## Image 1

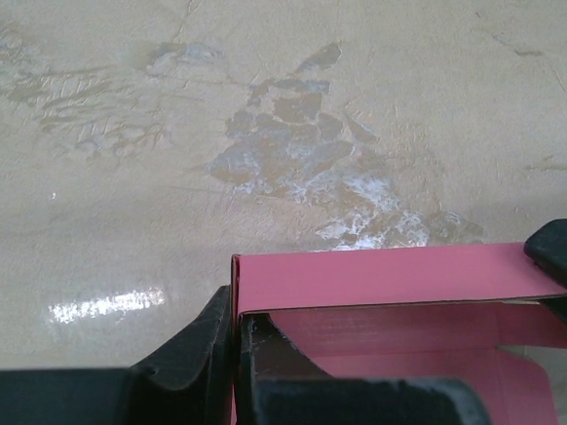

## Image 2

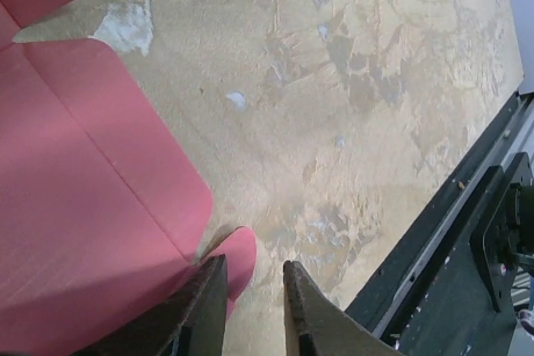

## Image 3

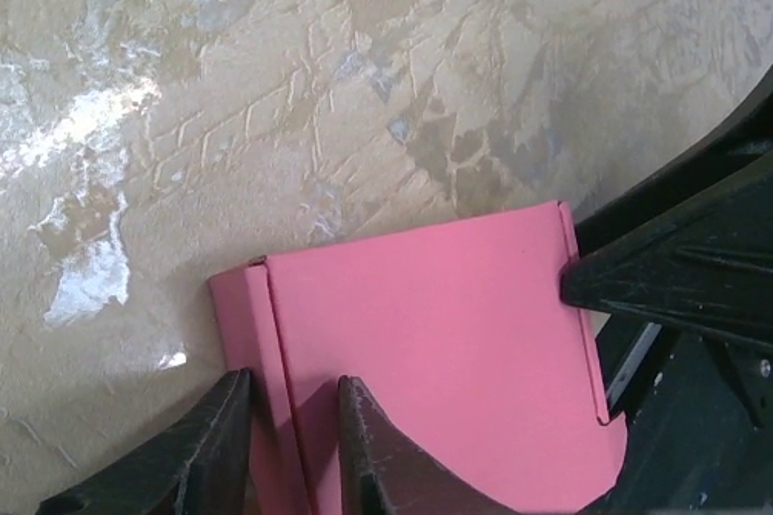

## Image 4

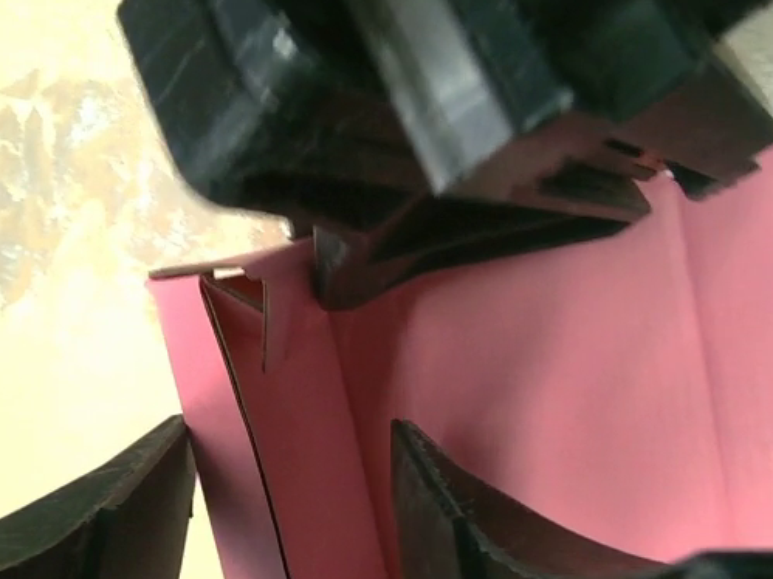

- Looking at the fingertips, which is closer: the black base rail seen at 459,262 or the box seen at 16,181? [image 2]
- The box
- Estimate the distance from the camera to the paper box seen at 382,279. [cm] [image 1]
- 11.0cm
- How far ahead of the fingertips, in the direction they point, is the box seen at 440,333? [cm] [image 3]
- 2.3cm
